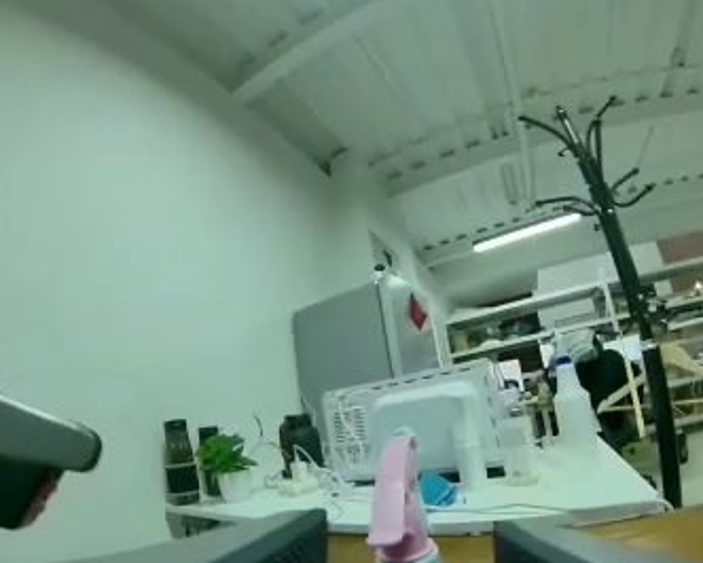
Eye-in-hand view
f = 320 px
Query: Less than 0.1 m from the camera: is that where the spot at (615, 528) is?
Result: no
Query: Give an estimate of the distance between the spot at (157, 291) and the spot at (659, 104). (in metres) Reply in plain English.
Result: 3.36 m or so.
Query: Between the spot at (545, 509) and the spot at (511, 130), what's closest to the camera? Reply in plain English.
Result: It looks like the spot at (545, 509) is nearer.
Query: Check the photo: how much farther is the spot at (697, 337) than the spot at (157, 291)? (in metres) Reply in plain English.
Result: 0.88 m more distance.
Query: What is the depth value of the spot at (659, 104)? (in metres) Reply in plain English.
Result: Its depth is about 1.76 m.
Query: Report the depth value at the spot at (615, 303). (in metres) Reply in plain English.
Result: Maybe 2.79 m.
